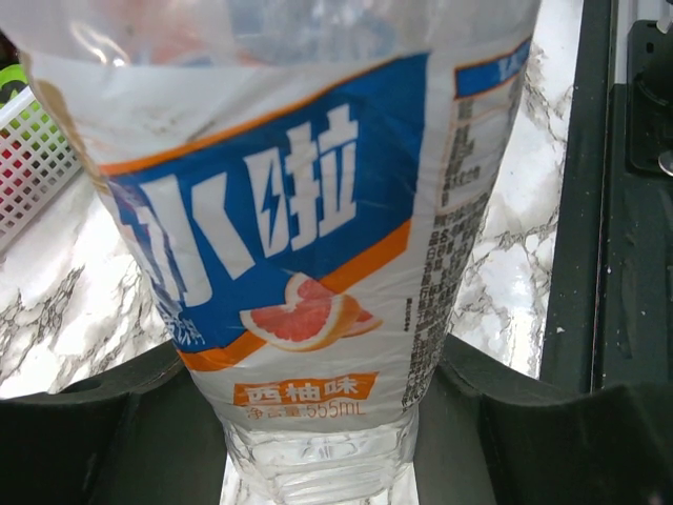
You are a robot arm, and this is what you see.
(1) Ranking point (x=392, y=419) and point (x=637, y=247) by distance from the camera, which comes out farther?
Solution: point (x=637, y=247)
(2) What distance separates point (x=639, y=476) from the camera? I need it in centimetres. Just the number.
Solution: 3.5
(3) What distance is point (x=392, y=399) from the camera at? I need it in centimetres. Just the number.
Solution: 7.8
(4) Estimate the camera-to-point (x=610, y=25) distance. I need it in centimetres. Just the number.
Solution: 44.0
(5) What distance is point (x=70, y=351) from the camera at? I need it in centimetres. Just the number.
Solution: 32.0
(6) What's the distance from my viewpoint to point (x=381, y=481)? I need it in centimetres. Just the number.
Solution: 11.5
